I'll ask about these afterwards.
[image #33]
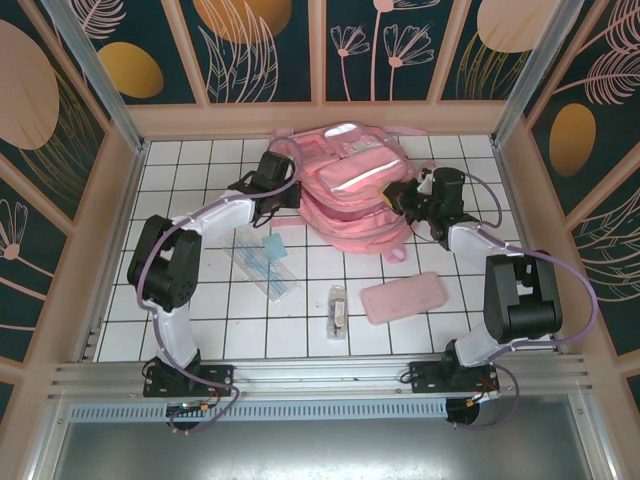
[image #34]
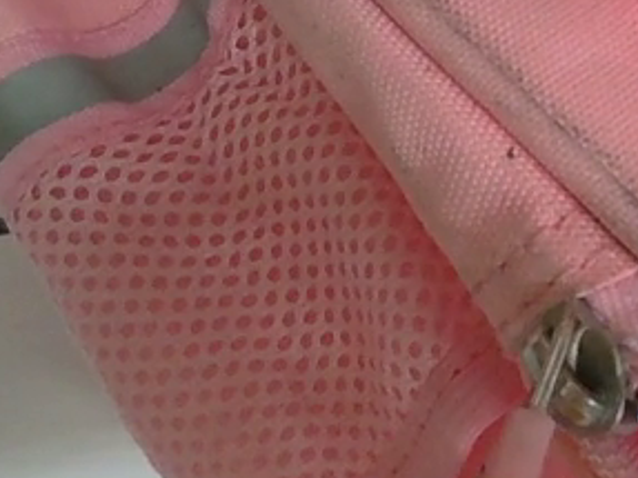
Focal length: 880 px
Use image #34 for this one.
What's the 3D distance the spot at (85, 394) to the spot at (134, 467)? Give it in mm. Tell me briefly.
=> Straight line: 18 mm.
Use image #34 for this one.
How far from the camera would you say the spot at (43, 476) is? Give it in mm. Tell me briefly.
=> That's 178 mm.
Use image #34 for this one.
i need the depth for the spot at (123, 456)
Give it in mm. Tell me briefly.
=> Around 180 mm.
